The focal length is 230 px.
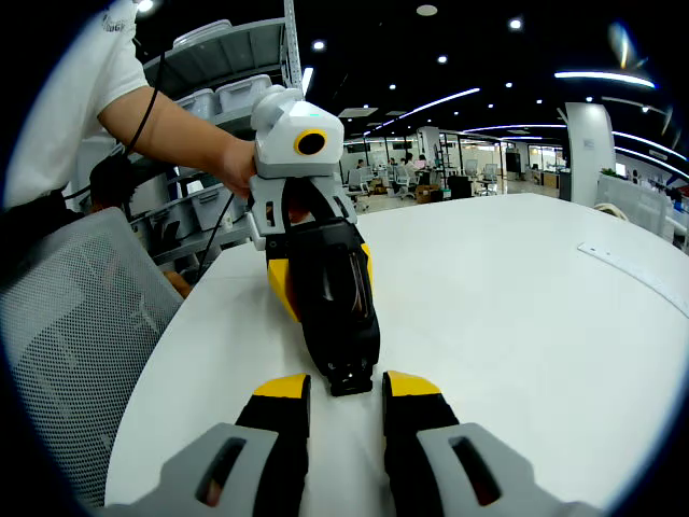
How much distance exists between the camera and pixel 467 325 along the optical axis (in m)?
0.152

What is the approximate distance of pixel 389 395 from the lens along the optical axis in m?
0.086

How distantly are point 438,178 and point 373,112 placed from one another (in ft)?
7.388

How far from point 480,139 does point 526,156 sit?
4.582 ft

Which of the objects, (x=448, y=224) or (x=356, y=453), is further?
(x=448, y=224)

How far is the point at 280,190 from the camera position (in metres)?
0.188

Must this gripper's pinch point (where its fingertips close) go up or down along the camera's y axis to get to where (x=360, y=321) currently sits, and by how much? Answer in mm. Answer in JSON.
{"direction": "up", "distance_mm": 32}

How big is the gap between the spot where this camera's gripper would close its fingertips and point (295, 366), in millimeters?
45

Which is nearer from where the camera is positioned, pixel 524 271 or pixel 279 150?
pixel 279 150

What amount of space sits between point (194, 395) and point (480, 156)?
634.9 centimetres

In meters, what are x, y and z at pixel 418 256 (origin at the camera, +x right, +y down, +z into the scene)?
(0.090, -0.013, 0.282)

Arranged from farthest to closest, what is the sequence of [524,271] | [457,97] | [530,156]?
[530,156], [457,97], [524,271]

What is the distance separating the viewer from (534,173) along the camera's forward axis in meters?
3.919

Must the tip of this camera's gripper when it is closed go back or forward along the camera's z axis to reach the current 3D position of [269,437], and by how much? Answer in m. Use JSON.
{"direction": "back", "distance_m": 0.072}

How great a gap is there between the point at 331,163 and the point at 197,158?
17.8cm

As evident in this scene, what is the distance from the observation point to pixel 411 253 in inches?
11.67

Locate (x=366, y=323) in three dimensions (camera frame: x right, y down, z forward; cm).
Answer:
(1.0, 3.2, 12.4)

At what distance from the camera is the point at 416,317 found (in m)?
0.174

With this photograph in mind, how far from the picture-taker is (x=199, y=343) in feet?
0.573

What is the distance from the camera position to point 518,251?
24.6 cm

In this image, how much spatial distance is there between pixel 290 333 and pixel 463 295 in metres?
0.156

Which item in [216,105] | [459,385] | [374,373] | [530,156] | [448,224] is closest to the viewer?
[459,385]

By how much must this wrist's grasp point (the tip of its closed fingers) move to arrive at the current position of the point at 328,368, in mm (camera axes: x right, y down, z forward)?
(-15, -3, -4)

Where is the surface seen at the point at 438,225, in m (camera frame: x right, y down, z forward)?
(0.170, -0.077, 0.399)

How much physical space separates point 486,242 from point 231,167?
0.346 m

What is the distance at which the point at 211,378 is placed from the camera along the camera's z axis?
0.441 feet

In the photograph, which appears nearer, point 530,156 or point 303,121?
point 303,121
